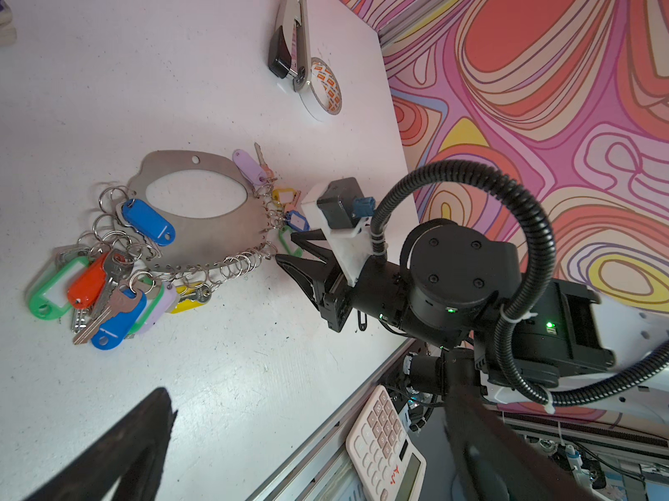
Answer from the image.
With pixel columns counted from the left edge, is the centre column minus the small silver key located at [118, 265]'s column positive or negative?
positive
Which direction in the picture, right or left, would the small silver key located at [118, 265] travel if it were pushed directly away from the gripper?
left
